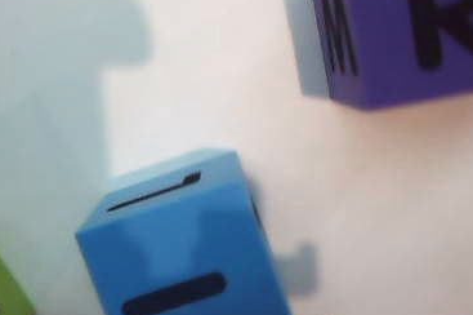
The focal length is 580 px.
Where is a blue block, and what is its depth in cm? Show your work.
Location: (173, 245)
Edges: (99, 296), (265, 239)
Span in the image = √((265 - 99)² + (296 - 239)²) = 176 px
Physical span ≈ 5.0 cm
Depth = focal length × physical span / span in the image = 580 × 5.0 / 176 = 16.5 cm
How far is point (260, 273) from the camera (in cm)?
16.4
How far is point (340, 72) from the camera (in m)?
0.181
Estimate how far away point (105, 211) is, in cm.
18.3
